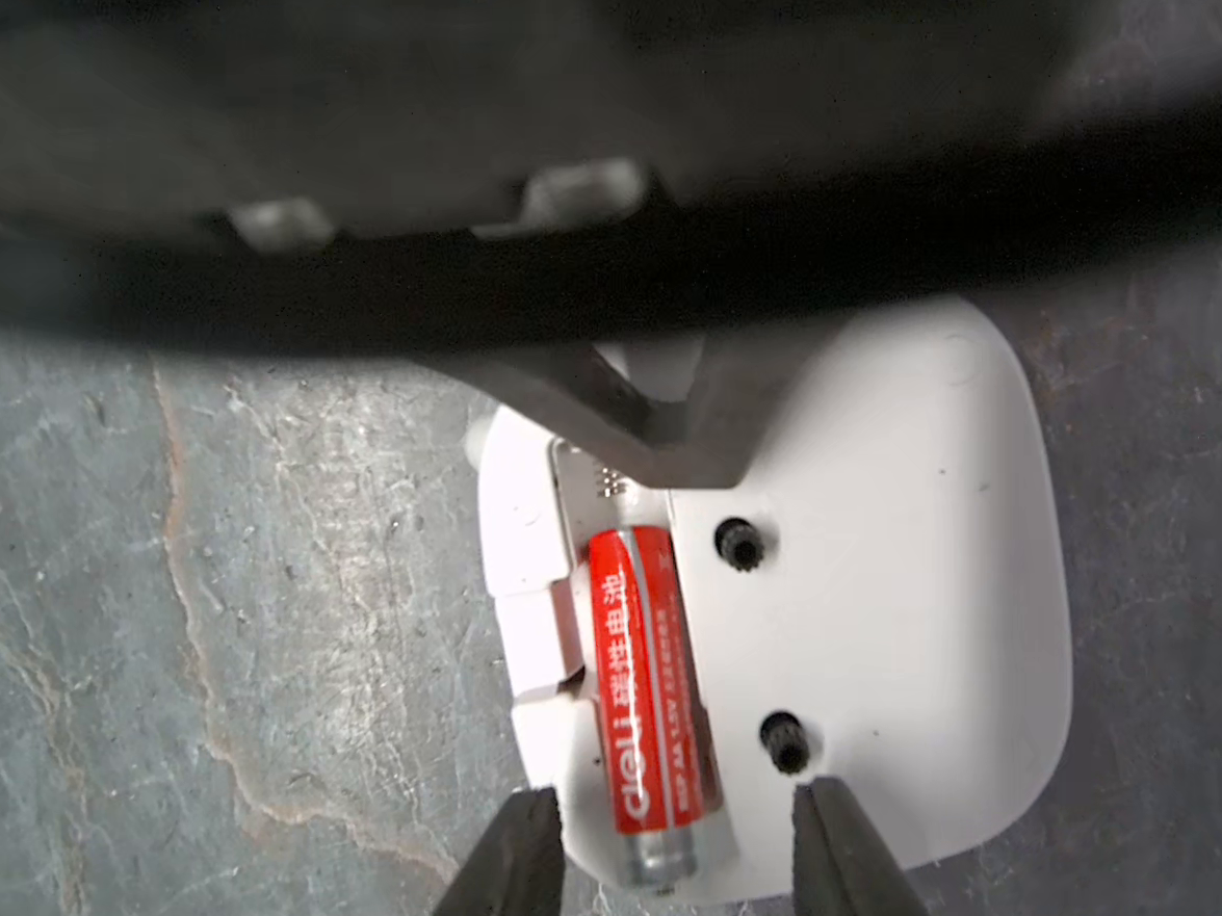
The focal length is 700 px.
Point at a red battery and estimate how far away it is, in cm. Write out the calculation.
Pixel: (646, 709)
Edge pixels: (598, 712), (693, 703)
Size in pixels = √((693 − 598)² + (712 − 703)²) = 95 px
True size ≈ 1.5 cm
Depth = focal length × true size / size in pixels = 700 × 1.5 / 95 = 11.1 cm
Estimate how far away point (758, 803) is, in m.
0.114
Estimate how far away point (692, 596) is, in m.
0.115
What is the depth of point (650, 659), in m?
0.111
